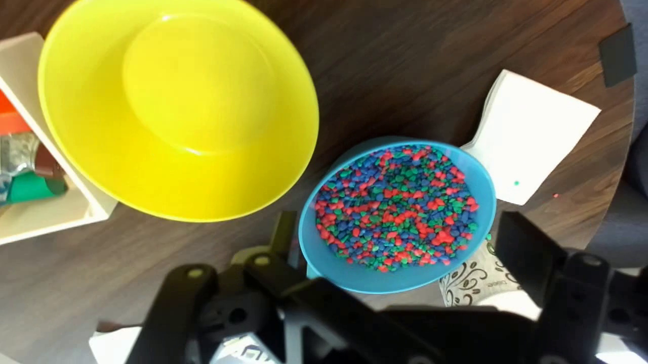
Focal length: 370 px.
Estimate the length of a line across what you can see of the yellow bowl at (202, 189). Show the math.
True span ≈ 17.9 cm
Edges: (42, 111), (318, 111)
Apparent span = 318 - 42 = 276 px
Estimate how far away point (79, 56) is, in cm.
24.6
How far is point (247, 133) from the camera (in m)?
0.326
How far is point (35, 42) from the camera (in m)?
0.261
